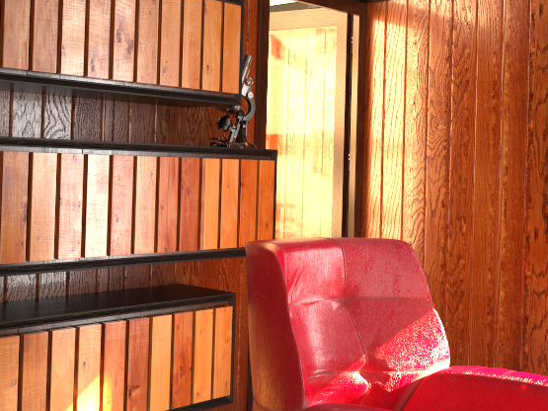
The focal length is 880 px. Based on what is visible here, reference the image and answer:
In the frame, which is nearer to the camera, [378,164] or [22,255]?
[22,255]

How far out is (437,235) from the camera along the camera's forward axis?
3.88 m

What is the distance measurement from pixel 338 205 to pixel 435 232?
0.51 metres

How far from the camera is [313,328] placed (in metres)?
2.25

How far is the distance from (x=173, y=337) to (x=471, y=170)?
1.57 metres

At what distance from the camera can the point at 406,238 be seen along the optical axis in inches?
157

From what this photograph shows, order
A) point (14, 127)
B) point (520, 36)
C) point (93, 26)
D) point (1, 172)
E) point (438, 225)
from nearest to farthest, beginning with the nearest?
point (1, 172) → point (93, 26) → point (14, 127) → point (520, 36) → point (438, 225)

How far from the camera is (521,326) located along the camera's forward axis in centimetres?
363

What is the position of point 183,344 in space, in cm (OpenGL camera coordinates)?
(-30, -46, -293)

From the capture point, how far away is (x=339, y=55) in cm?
414

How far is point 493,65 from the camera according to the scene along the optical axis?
145 inches

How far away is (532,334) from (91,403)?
1.85 metres

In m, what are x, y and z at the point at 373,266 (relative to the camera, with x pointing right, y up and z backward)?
(0.26, -0.16, -2.33)

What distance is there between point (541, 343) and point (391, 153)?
1058mm

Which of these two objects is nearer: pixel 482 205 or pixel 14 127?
pixel 14 127

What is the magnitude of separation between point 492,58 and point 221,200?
55.8 inches

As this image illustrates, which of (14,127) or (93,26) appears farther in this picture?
(14,127)

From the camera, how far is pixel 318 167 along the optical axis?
4229 mm

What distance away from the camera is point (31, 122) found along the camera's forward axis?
281 centimetres

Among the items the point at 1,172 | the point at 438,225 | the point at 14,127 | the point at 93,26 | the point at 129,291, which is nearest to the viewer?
the point at 1,172

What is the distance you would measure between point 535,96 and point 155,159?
65.3 inches

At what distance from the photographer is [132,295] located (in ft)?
9.79

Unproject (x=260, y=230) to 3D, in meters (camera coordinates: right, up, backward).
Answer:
(-0.05, -0.09, -3.18)
